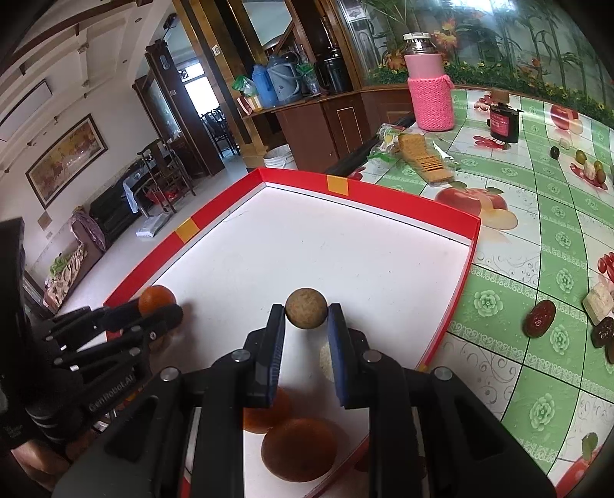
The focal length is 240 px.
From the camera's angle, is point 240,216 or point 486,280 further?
point 240,216

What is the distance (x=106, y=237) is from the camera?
9.918 feet

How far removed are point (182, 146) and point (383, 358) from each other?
414.2 centimetres

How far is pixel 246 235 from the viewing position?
23.5cm

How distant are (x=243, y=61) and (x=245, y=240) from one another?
204.0 cm

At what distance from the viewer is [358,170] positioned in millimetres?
293

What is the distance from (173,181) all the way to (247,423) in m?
3.42

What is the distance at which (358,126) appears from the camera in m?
1.25

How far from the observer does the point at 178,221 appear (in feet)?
8.13

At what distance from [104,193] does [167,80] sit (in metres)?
2.36

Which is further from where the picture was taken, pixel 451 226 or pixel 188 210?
pixel 188 210

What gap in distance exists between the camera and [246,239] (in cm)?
23.1

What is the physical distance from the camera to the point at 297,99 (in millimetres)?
1272

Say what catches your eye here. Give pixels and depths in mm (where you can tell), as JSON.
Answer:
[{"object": "green fruit-print tablecloth", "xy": [557, 238]}, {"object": "small brown round fruit", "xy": [306, 314], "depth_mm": 108}, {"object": "small dark jar", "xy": [504, 121]}, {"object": "cracker pack", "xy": [426, 161], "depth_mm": 237}, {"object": "pink knit-covered jar", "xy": [430, 96], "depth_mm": 283}]

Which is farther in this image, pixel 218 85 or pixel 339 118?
pixel 218 85

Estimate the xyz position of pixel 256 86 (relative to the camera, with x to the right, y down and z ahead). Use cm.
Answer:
(-33.8, -117.8, 134.8)

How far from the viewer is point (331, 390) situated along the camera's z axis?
112 millimetres

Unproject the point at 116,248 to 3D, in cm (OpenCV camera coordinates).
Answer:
(-292.3, -6.4, 282.5)
